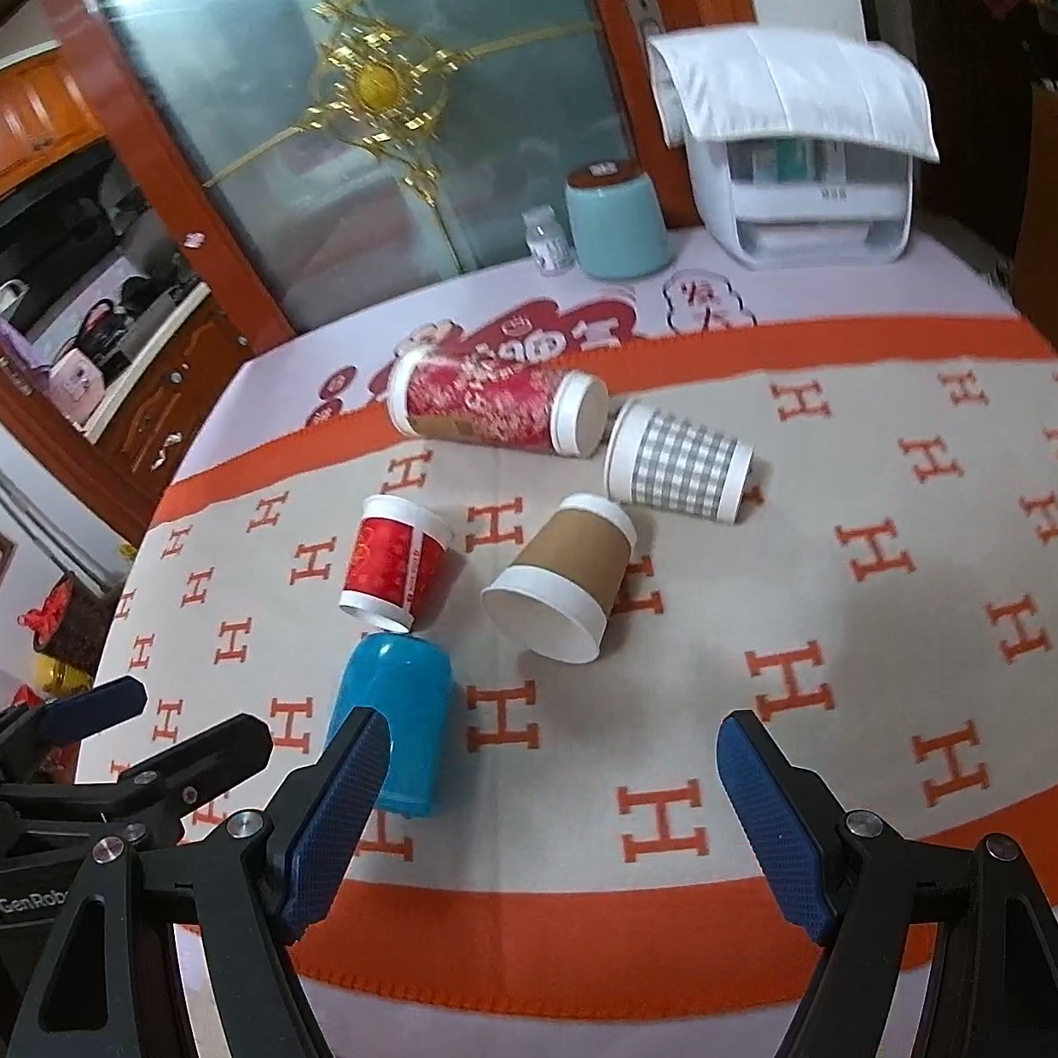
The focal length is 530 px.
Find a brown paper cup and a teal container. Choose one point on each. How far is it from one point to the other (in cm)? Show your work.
Brown paper cup: at (551, 602), depth ≈ 27.7 cm
Teal container: at (622, 241), depth ≈ 50.8 cm
Offset in the image plane ≈ 41.6 cm
Depth offset = 50.8 - 27.7 = 23.1 cm
Straight-line distance = √(offset in the image plane² + depth offset²) = √(41.6² + 23.1²) = 47.6 cm
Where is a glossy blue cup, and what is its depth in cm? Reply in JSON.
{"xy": [399, 676], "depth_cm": 29.7}
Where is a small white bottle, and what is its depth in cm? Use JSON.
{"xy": [546, 241], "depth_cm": 56.9}
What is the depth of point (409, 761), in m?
0.278
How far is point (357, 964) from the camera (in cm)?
25.6
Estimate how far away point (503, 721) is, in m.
0.321
